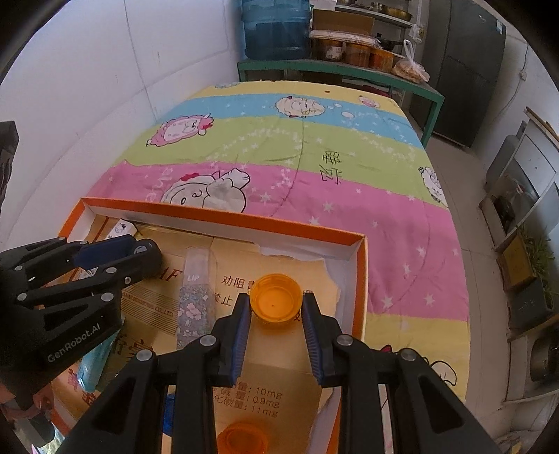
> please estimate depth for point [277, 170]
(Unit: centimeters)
It's roughly 21.6 cm from the lens.
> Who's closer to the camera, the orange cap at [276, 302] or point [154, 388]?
Closer: point [154, 388]
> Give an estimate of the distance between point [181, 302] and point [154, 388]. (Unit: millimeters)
About 70 mm.
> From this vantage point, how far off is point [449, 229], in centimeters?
Its depth is about 17.3 cm.
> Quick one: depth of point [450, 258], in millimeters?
About 156 mm.
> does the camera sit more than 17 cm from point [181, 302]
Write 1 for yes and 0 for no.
0
